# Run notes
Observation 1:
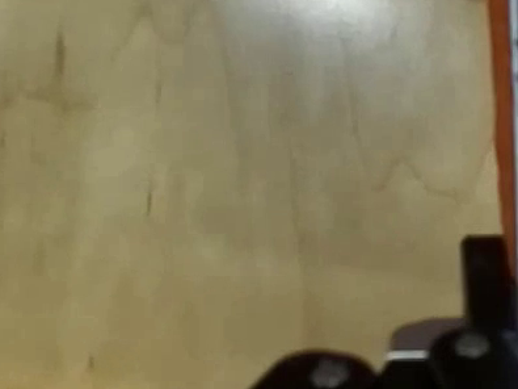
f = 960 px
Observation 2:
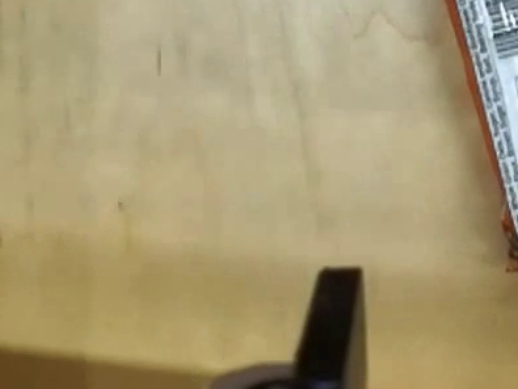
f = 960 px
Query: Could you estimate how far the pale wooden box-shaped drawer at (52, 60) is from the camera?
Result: 35.2 centimetres
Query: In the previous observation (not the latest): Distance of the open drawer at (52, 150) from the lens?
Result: 30.9 centimetres
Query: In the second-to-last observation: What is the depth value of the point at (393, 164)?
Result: 27.7 centimetres
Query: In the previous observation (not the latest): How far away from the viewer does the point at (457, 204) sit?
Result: 27.2 centimetres
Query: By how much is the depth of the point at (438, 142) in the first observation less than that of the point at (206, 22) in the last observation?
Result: 6.2 centimetres
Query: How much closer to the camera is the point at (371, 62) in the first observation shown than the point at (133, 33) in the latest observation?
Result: 6.6 centimetres
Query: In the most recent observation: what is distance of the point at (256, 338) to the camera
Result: 35.1 centimetres
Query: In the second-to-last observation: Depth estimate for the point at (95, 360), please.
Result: 31.0 centimetres
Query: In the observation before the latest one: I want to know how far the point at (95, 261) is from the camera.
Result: 30.7 centimetres
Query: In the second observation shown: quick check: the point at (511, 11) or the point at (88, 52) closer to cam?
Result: the point at (511, 11)
